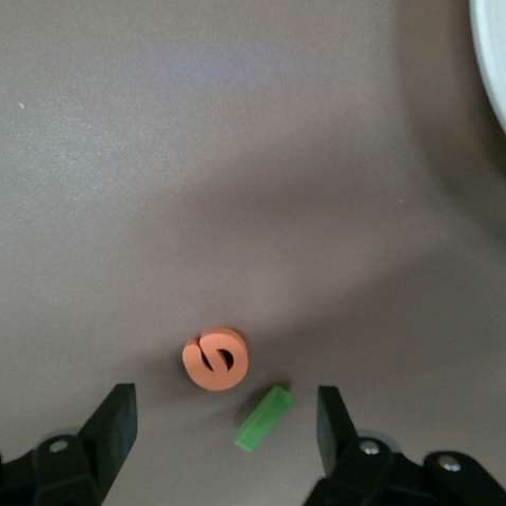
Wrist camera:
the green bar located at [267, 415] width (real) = 11mm
